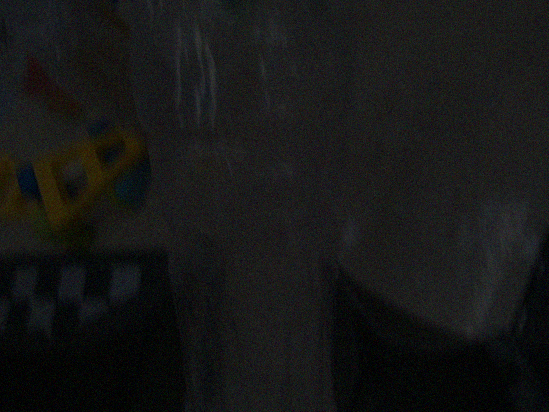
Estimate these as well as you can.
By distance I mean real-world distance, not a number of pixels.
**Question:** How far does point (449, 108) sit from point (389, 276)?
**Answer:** 16.7 cm

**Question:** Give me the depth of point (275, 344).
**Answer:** 8.8 cm

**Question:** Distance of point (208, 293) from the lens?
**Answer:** 8.4 cm

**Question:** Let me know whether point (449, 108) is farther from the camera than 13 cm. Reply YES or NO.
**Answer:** YES

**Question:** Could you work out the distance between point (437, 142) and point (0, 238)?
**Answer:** 55.0 cm

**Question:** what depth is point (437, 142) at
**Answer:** 30.6 cm

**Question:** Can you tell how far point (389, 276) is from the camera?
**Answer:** 28.8 cm

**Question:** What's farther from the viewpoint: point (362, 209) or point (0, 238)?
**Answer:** point (0, 238)

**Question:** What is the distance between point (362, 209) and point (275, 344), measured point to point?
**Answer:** 23.8 cm

